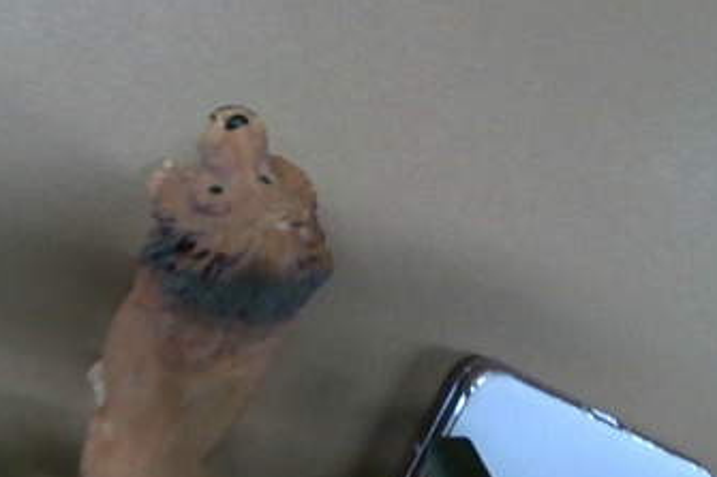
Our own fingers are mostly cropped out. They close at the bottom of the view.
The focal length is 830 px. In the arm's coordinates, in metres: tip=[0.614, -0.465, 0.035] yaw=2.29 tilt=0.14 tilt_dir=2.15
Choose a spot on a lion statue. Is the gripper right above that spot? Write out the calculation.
Lion statue: at (200, 358)
Spot straight below the gripper: (185, 455)
Gap right in the image ≈ 0.003 m
Gap up in the image ≈ 0.023 m
Image right, in the arm's axes = (cos(yaw), sin(yaw)) = (cos(2.29), sin(2.29)) = (-0.659, 0.752)
Image up, in the arm's axes = (-sin(yaw), cos(yaw)) = (-0.752, -0.659)
Move = gap right × image right + gap up × image up = 0.003 × (-0.659, 0.752) + 0.023 × (-0.752, -0.659) = (-0.019, -0.013) m
Target = tip + move = (0.614, -0.465) + (-0.019, -0.013) = (0.595, -0.478) m
Distance to move = √((-0.019)² + (-0.013)²) = 0.023 m
Lined up (within 0.02 m)? 0.023 ≥ 0.02, so no
